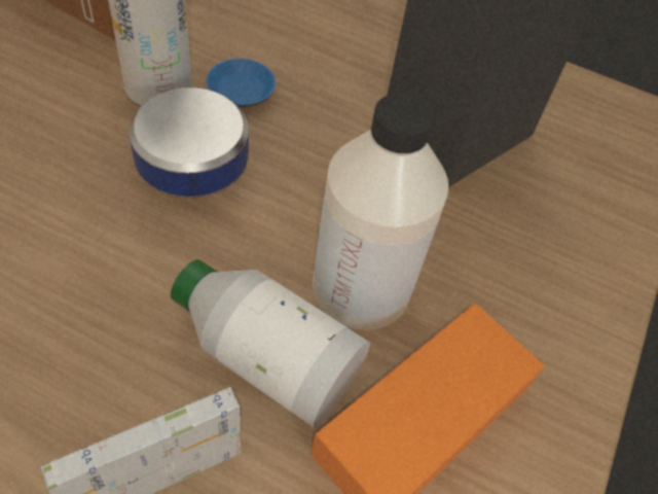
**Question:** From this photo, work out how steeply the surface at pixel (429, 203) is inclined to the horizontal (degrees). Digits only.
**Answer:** 57

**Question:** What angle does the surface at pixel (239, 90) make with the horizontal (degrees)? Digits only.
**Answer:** 0

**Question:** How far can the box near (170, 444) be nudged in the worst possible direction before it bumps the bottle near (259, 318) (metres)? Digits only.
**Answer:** 0.02

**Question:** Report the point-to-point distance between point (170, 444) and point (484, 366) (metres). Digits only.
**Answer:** 0.18

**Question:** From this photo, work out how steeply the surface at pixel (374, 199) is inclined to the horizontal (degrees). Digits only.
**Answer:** 57

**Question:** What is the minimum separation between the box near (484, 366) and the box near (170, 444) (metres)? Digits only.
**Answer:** 0.04

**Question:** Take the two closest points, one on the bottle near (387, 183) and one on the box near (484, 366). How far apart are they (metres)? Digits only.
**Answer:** 0.03

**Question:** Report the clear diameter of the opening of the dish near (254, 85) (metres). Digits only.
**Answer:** 0.05

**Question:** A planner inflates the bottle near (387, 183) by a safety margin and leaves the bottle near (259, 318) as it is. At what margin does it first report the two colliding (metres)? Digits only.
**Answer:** 0.02

